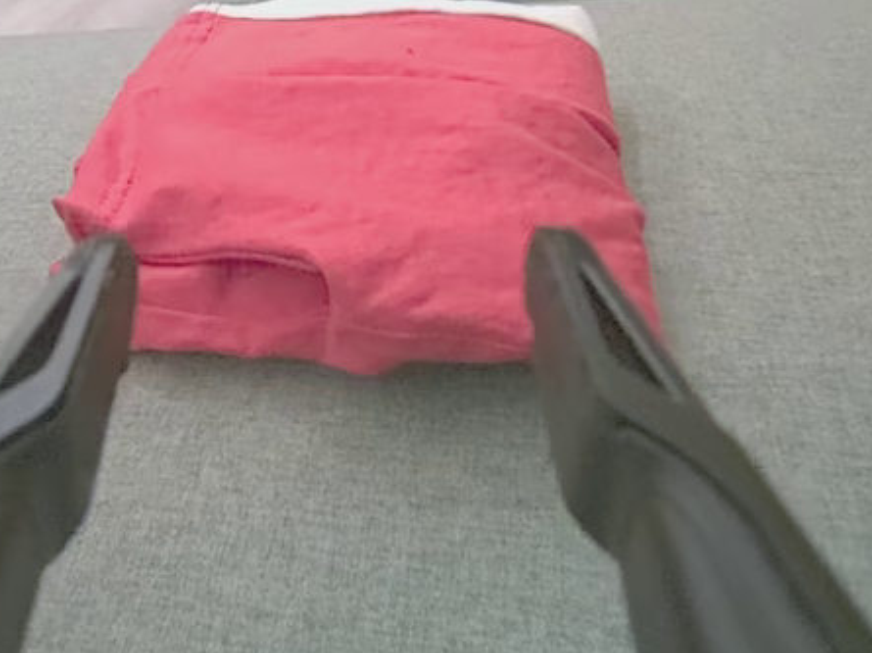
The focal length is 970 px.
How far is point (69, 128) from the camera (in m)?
0.390
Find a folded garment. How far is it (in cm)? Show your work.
Pixel: (363, 179)
Endpoints: (57, 208), (620, 159)
Size in the image = sqrt((620 - 57)^2 + (208 - 159)^2) = 565 px
Actual size ≈ 15.6 cm
Distance from the camera = focal length * actual size / size in the image = 970 * 15.6 / 565 = 26.8 cm
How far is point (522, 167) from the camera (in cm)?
24.9
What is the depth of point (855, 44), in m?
0.382
